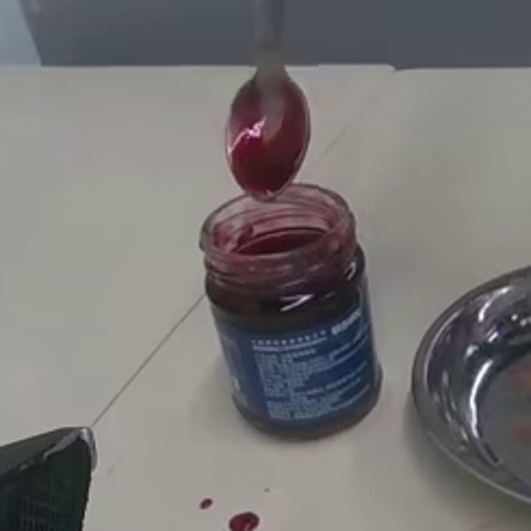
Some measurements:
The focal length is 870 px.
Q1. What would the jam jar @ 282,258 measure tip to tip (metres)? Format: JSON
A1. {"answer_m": 0.086}

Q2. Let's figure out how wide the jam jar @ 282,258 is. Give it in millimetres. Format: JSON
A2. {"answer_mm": 52}

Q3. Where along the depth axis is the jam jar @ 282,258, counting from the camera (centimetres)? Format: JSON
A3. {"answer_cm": 27.8}

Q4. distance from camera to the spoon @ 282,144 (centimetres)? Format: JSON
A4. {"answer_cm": 27.8}

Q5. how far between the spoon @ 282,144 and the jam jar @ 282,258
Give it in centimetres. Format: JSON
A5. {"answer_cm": 3.7}

